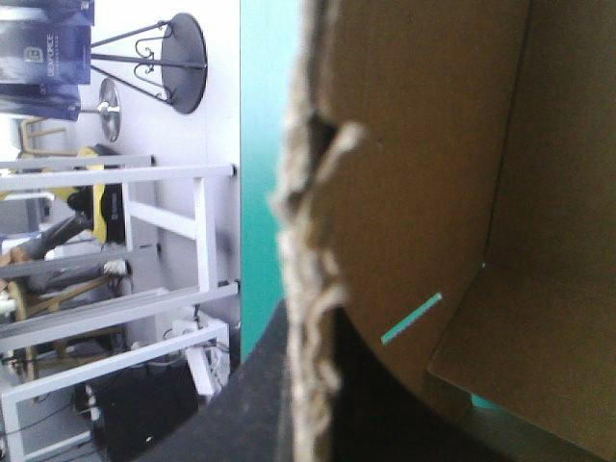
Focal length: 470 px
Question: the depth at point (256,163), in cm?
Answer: Estimated at 50.9 cm.

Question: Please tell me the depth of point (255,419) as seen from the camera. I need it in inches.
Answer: 2.7 in, roughly.

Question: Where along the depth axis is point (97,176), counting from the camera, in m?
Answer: Looks like 1.472 m.

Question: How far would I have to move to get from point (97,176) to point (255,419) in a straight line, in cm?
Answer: ~154.2 cm

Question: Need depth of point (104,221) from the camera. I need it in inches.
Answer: The depth is 99.1 in.

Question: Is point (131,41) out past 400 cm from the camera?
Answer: nope

